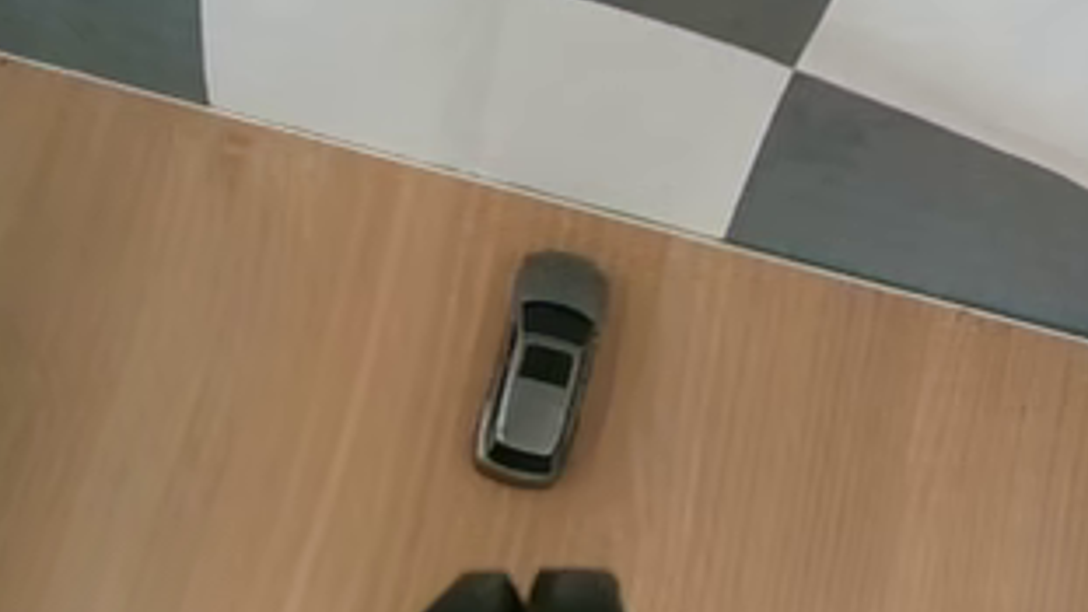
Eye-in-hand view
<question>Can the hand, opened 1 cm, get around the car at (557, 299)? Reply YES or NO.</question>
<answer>NO</answer>
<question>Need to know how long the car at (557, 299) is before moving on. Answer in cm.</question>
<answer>6.6 cm</answer>
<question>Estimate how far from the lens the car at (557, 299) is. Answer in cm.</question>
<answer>38.3 cm</answer>
